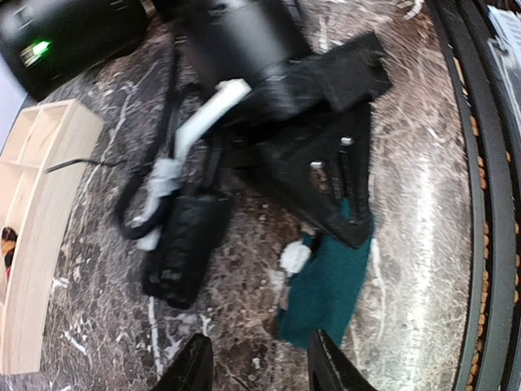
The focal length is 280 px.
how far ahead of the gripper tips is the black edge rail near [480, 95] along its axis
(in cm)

The black edge rail near [480, 95]: 13.1 cm.

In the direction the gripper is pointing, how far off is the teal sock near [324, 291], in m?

Around 0.060 m to go.

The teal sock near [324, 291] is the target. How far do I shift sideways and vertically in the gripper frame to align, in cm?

The gripper should go 4.0 cm right and 3.2 cm down.

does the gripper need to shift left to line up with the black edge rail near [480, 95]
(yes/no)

No

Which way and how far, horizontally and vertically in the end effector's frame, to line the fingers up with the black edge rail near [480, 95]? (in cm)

It's 19.1 cm right and 9.3 cm up.

